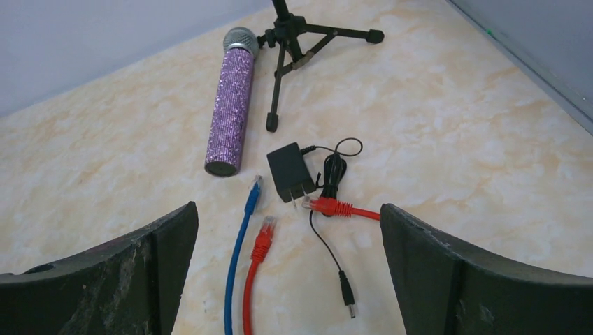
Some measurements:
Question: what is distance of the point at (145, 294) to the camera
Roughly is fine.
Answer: 10 centimetres

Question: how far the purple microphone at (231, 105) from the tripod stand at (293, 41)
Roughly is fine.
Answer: 11 centimetres

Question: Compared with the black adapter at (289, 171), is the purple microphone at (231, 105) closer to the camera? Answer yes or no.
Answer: No

